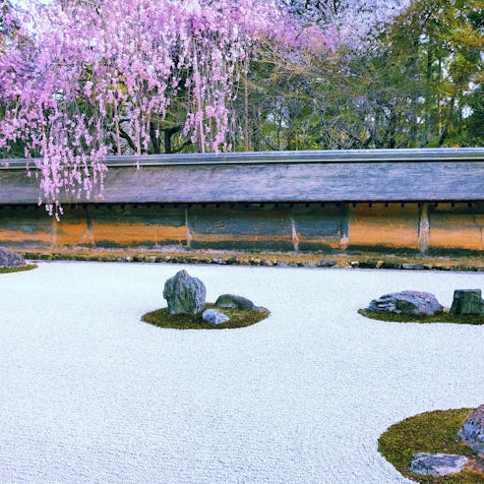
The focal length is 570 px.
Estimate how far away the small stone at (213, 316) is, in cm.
605.5
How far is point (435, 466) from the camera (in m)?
2.795
